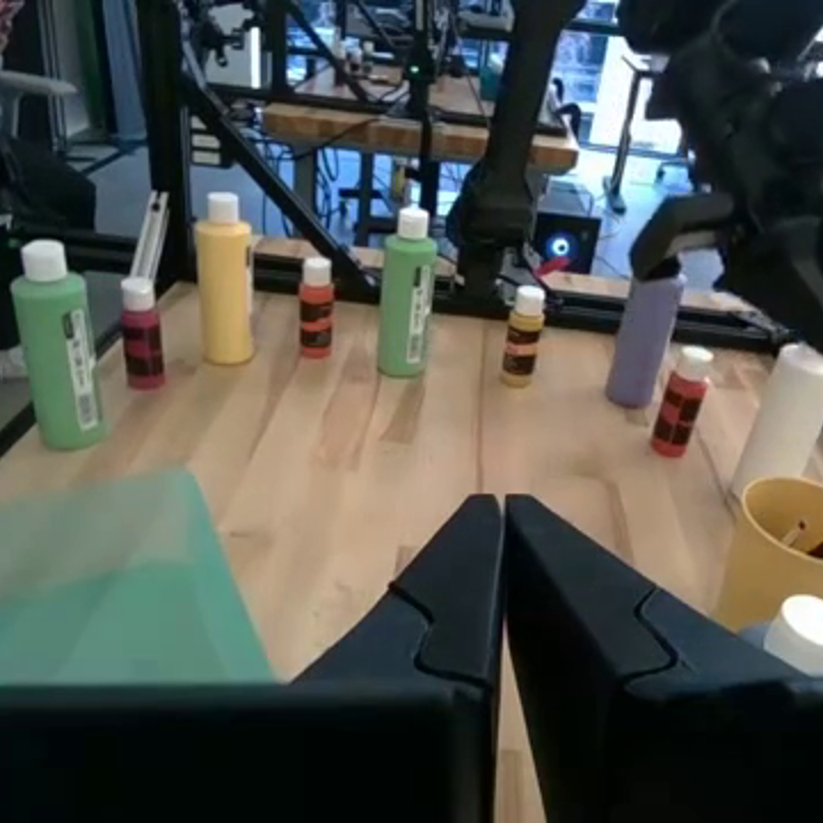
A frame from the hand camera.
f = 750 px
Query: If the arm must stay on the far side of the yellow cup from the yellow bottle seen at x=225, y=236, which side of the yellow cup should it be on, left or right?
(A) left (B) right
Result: B
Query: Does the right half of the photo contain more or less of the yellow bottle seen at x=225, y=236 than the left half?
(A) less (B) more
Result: A
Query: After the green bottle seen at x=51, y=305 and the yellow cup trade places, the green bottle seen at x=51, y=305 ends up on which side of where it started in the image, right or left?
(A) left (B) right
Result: B
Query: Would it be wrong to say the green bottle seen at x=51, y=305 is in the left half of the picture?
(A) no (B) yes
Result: A
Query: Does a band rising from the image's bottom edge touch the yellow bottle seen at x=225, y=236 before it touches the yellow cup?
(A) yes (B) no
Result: B
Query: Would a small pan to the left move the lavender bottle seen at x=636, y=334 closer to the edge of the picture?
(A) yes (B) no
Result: A
